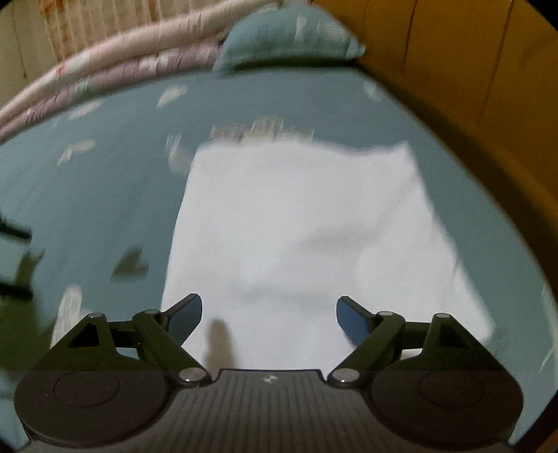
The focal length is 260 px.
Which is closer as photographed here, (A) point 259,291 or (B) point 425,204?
(A) point 259,291

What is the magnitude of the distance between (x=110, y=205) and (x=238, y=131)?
8.71 inches

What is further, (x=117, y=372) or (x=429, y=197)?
(x=429, y=197)

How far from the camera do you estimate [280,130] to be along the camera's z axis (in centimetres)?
37.7

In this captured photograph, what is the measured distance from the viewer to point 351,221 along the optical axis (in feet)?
0.68

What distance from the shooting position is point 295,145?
298 millimetres

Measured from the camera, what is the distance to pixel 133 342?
0.08 meters

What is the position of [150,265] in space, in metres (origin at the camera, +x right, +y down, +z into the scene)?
(-0.110, 0.021, 0.223)

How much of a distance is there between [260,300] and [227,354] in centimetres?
4.2

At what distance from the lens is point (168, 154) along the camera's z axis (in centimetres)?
35.1

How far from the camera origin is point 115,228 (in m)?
0.26

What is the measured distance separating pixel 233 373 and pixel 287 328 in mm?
103

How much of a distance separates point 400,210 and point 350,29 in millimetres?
784

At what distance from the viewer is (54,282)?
0.700 ft

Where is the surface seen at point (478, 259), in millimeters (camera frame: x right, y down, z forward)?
(214, 18, 203)

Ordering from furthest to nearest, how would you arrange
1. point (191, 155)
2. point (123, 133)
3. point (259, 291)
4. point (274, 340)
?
point (123, 133) > point (191, 155) > point (259, 291) > point (274, 340)

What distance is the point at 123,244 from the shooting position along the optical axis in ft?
0.79
